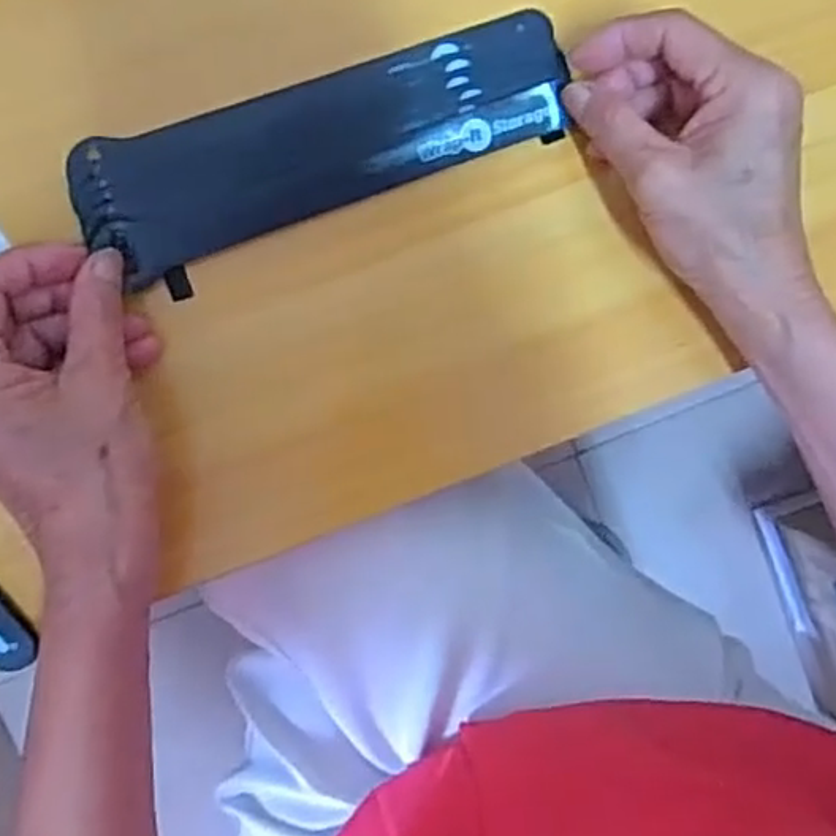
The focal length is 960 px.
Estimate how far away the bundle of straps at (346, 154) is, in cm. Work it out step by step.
Edges: (77, 221), (568, 75)
True size ≈ 20.4 cm
Size in the image = √((568 - 77)² + (221 - 75)²) = 512 px
Depth = focal length × true size / size in the image = 960 × 20.4 / 512 = 38.2 cm
